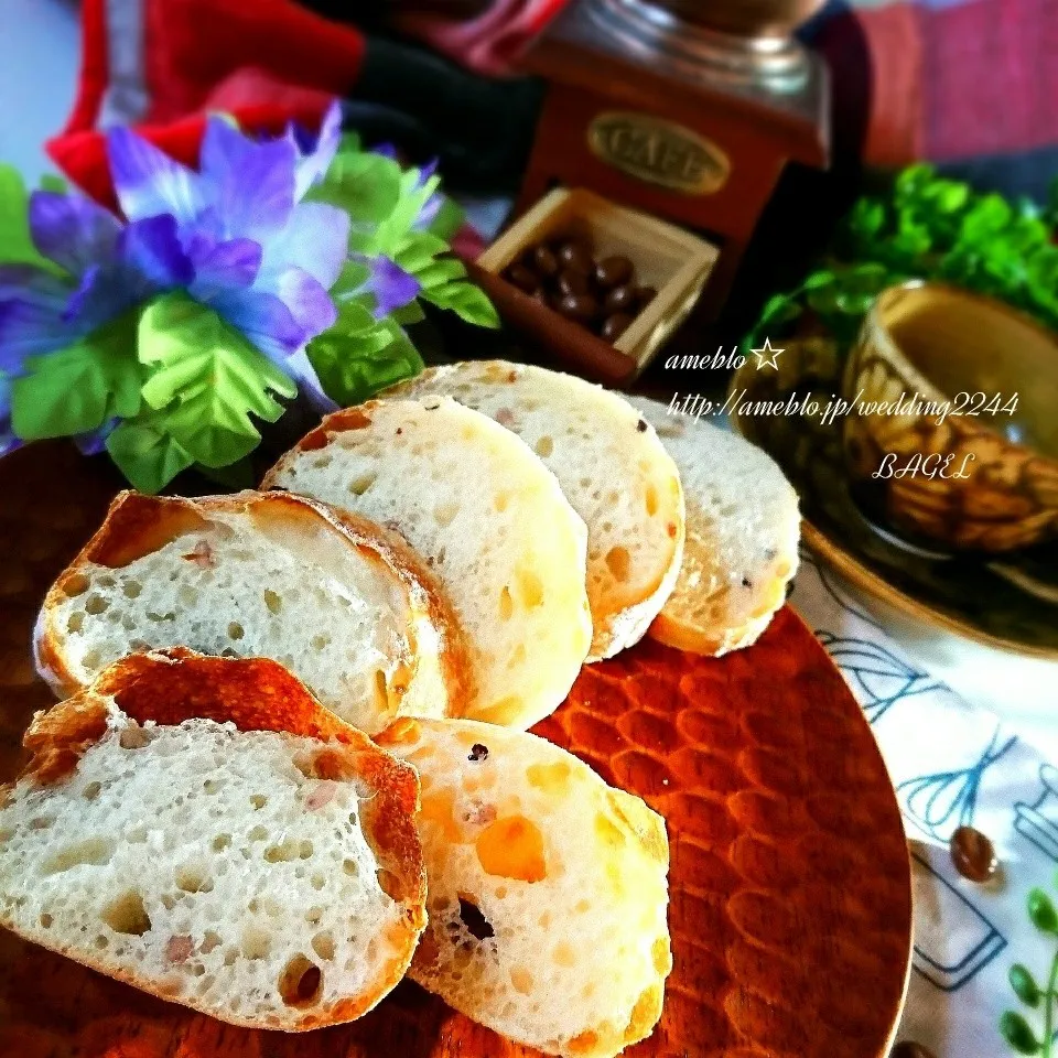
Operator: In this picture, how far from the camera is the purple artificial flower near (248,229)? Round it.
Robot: 37 centimetres.
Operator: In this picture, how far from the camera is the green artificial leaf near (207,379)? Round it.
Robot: 37 centimetres.
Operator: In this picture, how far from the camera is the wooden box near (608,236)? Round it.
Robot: 51 centimetres.
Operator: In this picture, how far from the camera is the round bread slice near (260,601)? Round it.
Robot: 35 centimetres.
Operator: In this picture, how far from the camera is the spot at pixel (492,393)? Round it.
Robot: 41 centimetres.
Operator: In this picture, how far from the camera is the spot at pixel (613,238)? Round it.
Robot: 51 centimetres.
